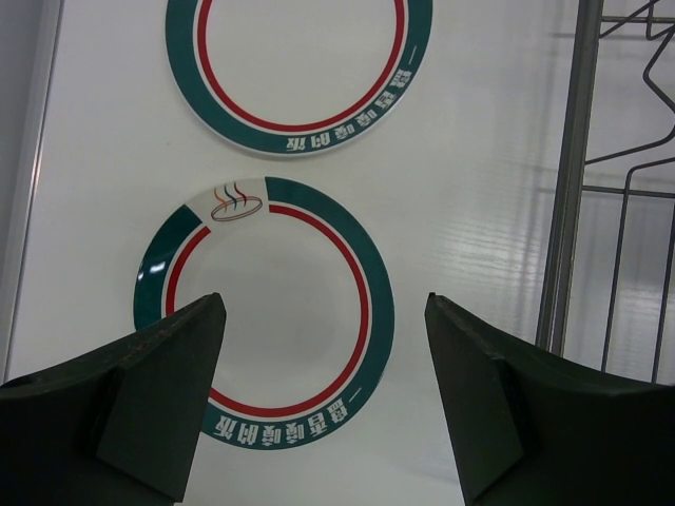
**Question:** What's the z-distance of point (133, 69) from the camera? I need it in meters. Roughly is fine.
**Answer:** The depth is 0.34 meters.

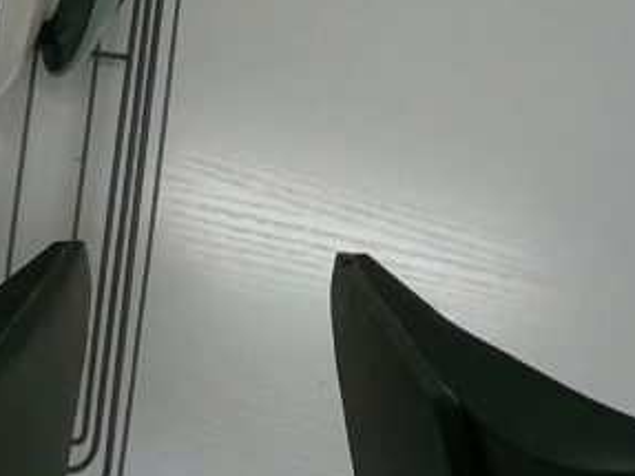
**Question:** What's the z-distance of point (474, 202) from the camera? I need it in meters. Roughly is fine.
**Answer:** The depth is 0.48 meters.

